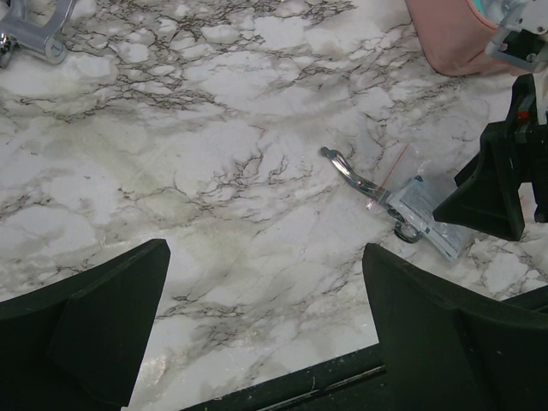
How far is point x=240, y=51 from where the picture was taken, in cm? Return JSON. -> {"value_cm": 36.7}
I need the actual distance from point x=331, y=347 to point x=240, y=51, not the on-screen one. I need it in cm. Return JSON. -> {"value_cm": 33.1}
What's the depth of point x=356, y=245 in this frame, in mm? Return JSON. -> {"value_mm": 362}
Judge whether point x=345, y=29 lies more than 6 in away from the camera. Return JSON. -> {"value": true}
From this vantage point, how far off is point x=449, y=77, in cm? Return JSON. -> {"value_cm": 40.5}
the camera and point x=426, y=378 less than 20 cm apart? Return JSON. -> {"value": true}
